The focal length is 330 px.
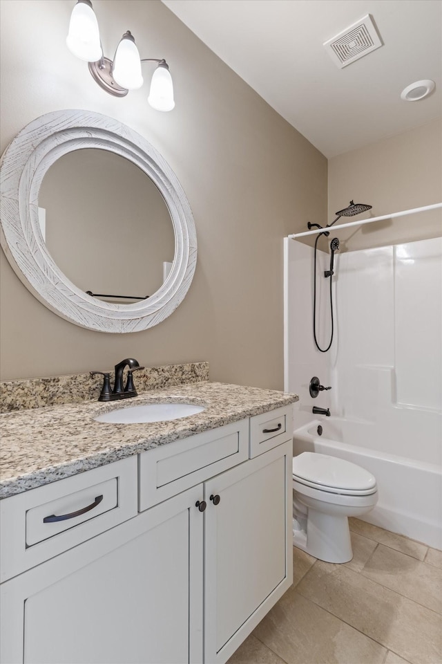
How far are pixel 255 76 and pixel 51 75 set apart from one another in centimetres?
131

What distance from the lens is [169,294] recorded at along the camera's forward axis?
1.49 metres

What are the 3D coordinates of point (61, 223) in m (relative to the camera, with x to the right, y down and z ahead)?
(-0.57, -0.38, 1.17)

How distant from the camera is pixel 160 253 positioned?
148cm

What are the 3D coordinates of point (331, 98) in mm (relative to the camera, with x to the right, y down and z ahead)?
(721, -1526, 2158)

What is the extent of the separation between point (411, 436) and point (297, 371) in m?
0.95

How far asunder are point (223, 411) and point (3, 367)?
2.31 ft

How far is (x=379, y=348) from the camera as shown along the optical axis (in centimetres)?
258

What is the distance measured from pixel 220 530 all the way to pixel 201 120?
1836mm

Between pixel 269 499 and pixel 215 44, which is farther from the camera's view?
pixel 215 44

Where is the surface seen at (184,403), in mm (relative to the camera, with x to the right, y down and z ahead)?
(-144, 278, 1282)

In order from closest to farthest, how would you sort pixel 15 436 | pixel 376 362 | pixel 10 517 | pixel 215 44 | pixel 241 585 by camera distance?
pixel 10 517, pixel 15 436, pixel 241 585, pixel 215 44, pixel 376 362

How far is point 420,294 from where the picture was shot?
2.39 m

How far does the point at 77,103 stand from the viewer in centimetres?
120

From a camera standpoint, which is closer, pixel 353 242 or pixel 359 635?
pixel 359 635

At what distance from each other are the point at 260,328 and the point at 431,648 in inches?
61.8

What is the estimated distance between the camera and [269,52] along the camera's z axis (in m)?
1.79

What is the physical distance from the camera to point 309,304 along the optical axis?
2.57 metres

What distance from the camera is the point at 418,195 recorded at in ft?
8.04

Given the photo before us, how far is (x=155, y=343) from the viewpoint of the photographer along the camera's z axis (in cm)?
146

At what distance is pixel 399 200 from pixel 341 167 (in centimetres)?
61

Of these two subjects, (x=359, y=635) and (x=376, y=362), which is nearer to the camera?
(x=359, y=635)

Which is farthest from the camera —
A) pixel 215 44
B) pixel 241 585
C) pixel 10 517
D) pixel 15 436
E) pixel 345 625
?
pixel 215 44
